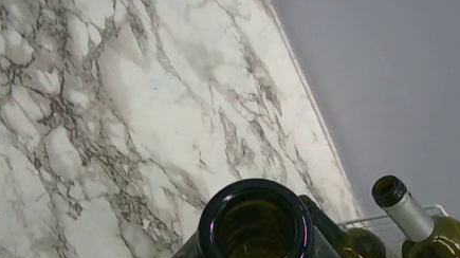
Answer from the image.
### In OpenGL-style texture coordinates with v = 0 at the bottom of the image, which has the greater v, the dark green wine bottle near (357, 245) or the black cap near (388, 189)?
The black cap.

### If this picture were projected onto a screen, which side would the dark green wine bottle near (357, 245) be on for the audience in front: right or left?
Right.

